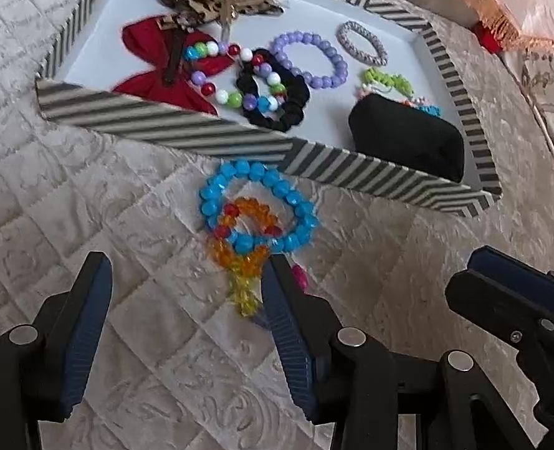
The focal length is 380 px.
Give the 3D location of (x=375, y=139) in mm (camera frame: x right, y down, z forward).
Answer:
(66, -53, 244)

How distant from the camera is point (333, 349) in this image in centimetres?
8.3

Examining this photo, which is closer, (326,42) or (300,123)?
(300,123)

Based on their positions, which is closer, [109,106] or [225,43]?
[109,106]

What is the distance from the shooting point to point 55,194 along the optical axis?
0.176m

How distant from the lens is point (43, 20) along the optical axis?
22.4 centimetres

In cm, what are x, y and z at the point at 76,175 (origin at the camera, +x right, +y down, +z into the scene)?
(-10.7, -2.5, 18.6)

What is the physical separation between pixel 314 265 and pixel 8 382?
0.581 feet

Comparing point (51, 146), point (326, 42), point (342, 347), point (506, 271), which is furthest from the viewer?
point (326, 42)

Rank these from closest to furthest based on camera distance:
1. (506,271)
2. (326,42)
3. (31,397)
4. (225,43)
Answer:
(31,397) < (506,271) < (225,43) < (326,42)

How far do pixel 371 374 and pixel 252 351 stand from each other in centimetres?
11.6

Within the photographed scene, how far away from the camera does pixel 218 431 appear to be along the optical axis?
15.9 cm

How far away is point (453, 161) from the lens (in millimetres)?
269

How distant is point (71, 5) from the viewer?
0.786ft

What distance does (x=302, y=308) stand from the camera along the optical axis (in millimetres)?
97

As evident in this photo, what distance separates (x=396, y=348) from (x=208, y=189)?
14.4 cm

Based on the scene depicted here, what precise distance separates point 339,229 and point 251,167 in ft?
0.217

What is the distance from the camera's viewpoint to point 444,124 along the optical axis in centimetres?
26.3

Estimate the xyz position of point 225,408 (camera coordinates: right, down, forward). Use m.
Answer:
(-0.019, 0.086, 0.165)

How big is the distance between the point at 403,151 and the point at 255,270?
130 millimetres

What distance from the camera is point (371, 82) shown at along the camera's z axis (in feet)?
1.015

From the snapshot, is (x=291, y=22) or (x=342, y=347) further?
(x=291, y=22)

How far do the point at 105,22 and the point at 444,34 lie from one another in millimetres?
444
